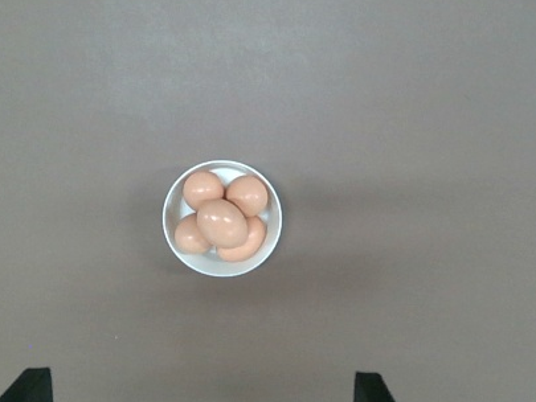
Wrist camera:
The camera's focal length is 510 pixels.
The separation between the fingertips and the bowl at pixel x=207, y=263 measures 36.2 centimetres.
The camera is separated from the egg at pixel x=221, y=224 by 48.9 centimetres.
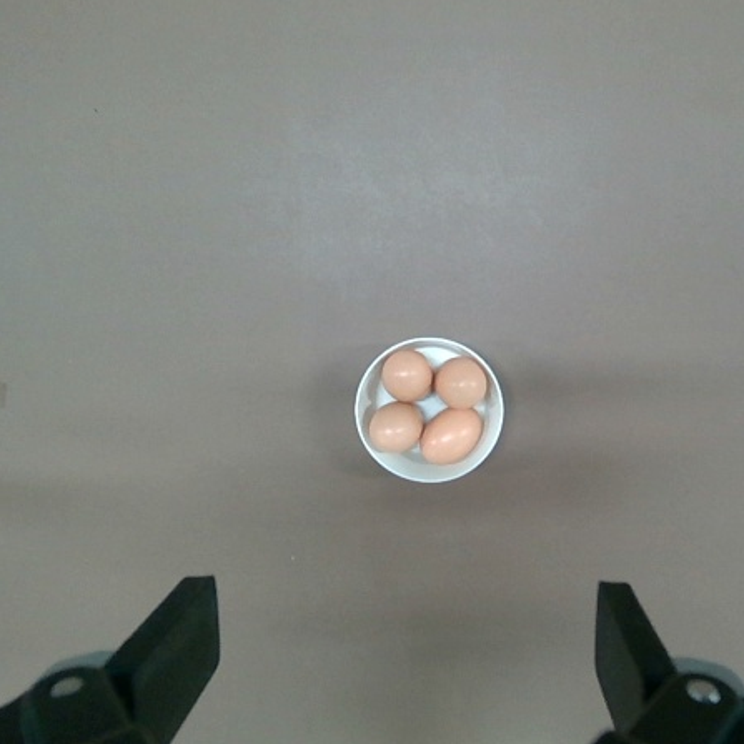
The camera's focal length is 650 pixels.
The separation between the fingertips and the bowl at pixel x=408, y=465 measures 36.7 centimetres.
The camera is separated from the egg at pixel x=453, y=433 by 51.7 centimetres.
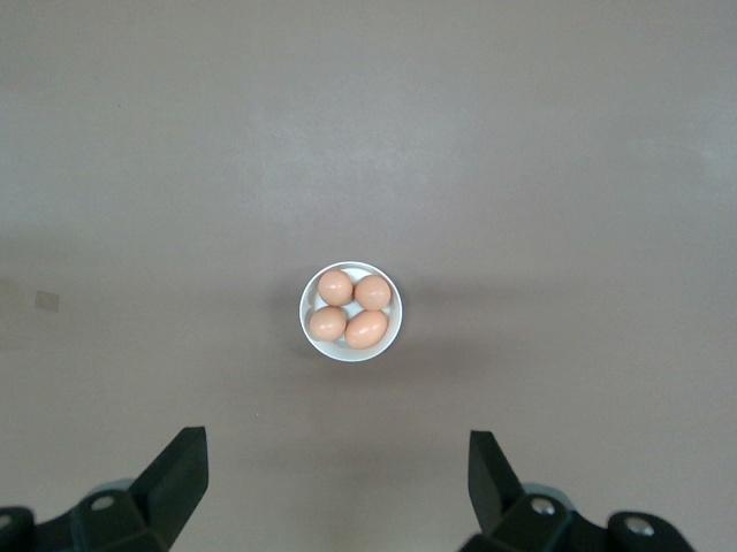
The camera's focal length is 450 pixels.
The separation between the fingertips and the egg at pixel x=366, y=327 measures 35.5 centimetres.
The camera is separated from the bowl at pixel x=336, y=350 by 53.0 centimetres.
